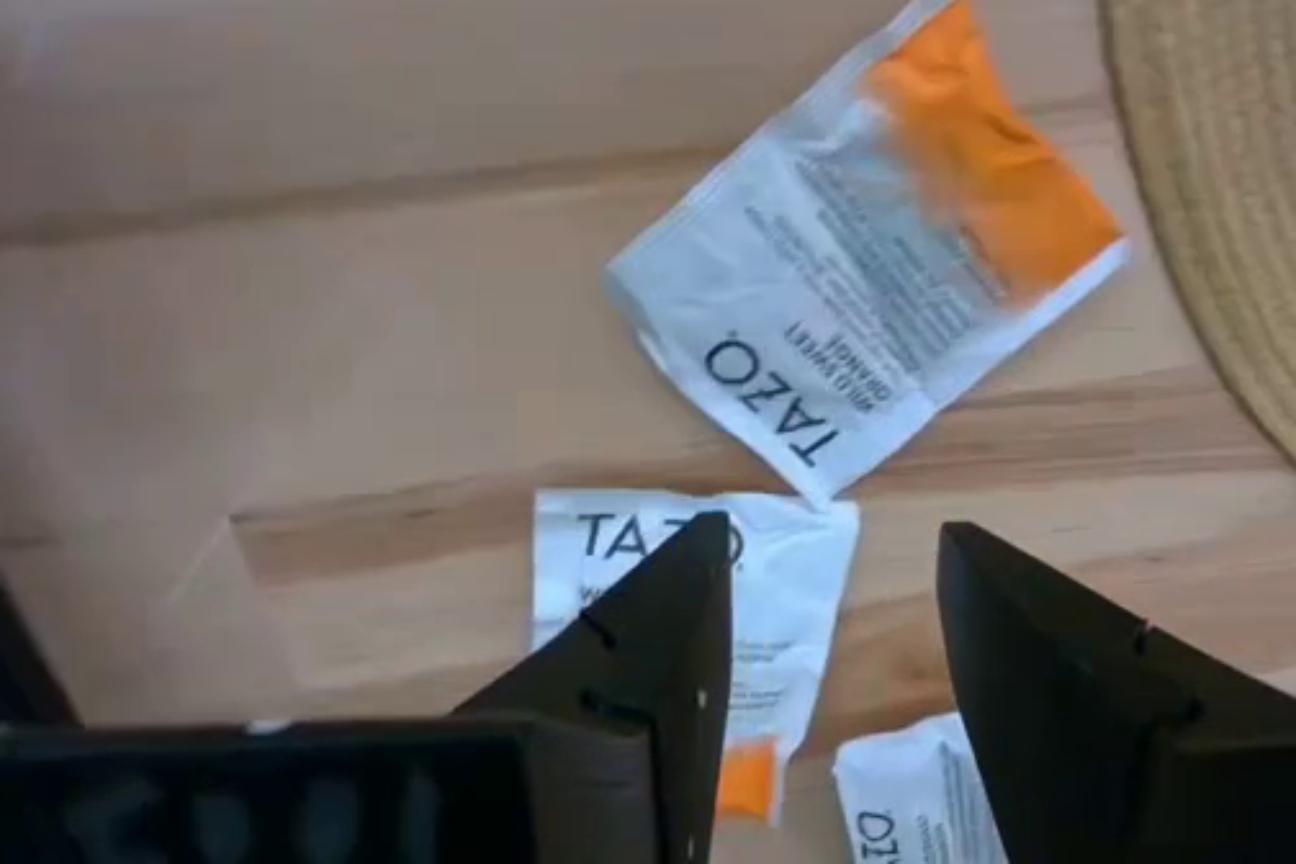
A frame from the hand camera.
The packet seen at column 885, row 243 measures 78 mm across.
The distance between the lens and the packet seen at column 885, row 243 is 153 mm.
